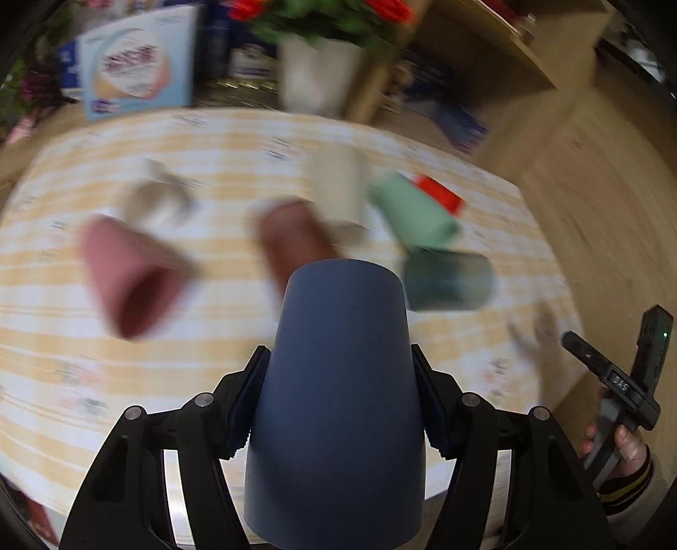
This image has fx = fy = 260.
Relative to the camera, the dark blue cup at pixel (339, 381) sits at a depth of 75 millimetres.
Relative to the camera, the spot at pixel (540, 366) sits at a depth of 313 millimetres.
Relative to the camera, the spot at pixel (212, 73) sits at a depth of 444 millimetres.
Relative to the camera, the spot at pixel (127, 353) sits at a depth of 166 millimetres.
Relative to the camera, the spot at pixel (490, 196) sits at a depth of 514 millimetres.
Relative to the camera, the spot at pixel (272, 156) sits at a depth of 335 millimetres.
